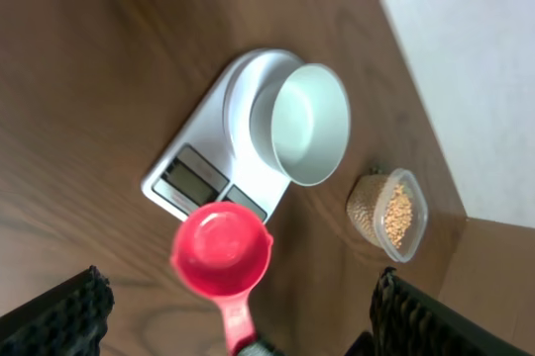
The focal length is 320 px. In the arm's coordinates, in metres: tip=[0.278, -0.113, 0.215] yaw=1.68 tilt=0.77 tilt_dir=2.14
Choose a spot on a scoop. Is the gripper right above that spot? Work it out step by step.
Scoop: at (223, 242)
Where the gripper would land: (64, 187)
Gap right in the picture: about 0.067 m
Gap up in the picture: about -0.026 m
Picture right, in the arm's axes = (cos(yaw), sin(yaw)) = (cos(1.68), sin(1.68)) = (-0.109, 0.994)
Picture up, in the arm's axes = (-sin(yaw), cos(yaw)) = (-0.994, -0.109)
Move = gap right * picture right + gap up * picture up = 0.067 * (-0.109, 0.994) + (-0.026) * (-0.994, -0.109) = (0.019, 0.069) m
New position = tip + move = (0.278, -0.113) + (0.019, 0.069) = (0.297, -0.044) m
Length of the move = sqrt(0.019^2 + 0.069^2) = 0.072 m
Lined up (within 0.02 m)? 0.072 >= 0.02, so no
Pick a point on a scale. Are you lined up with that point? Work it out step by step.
Scale: at (209, 169)
Where the gripper would land: (64, 187)
Gap right in the picture: about 0.128 m
Gap up in the picture: about 0.009 m
Picture right, in the arm's axes = (cos(yaw), sin(yaw)) = (cos(1.68), sin(1.68)) = (-0.109, 0.994)
Picture up, in the arm's axes = (-sin(yaw), cos(yaw)) = (-0.994, -0.109)
Move = gap right * picture right + gap up * picture up = 0.128 * (-0.109, 0.994) + 0.009 * (-0.994, -0.109) = (-0.023, 0.126) m
New position = tip + move = (0.278, -0.113) + (-0.023, 0.126) = (0.255, 0.013) m
Length of the move = sqrt((-0.023)^2 + 0.126^2) = 0.128 m
Lined up (within 0.02 m)? 0.128 >= 0.02, so no
